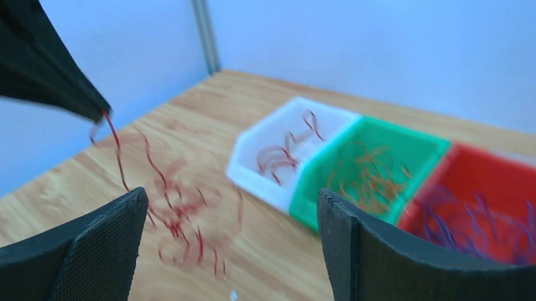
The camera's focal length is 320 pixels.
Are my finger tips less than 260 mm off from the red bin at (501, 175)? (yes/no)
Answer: No.
